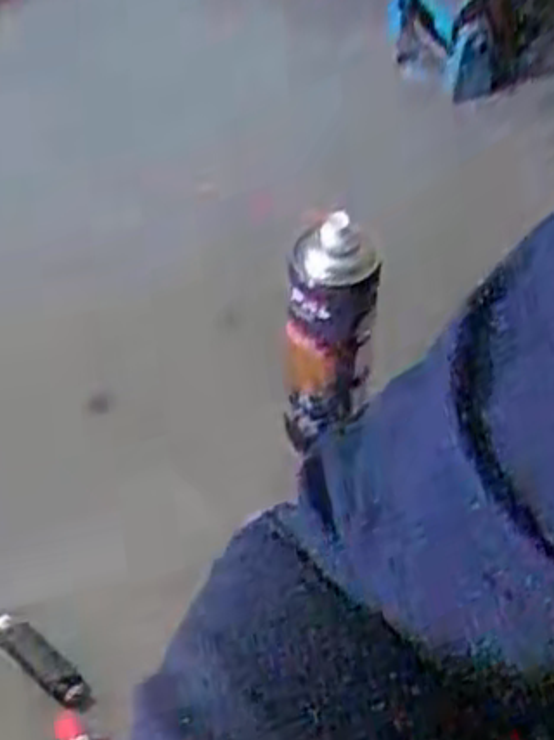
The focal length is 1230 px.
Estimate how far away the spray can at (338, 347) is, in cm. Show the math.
Edges: (332, 211), (326, 432)
Physical span ≈ 16.5 cm
Span in the image = √((332 − 326)² + (432 − 211)²) = 221 px
Depth = focal length × physical span ÷ span in the image = 1230 × 16.5 ÷ 221 = 91.8 cm
